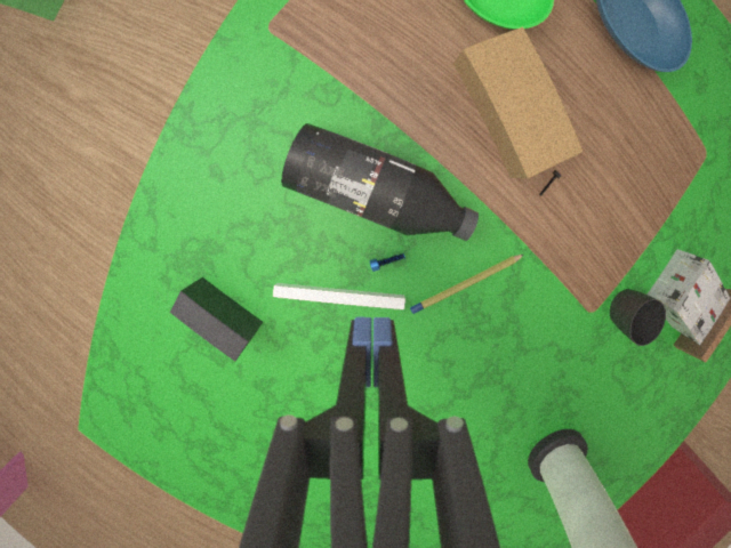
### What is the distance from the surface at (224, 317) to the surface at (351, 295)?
About 13.2 centimeters

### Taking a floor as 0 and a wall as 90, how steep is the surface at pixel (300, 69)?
About 0 deg

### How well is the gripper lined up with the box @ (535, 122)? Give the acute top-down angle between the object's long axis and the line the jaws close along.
About 62 deg

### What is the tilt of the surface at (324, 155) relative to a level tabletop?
About 17 deg

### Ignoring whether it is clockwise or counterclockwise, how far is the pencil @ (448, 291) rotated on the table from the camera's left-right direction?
About 28 deg

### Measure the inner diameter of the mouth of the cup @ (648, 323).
About 5.5 centimeters

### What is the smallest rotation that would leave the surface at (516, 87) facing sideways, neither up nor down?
About 90 deg

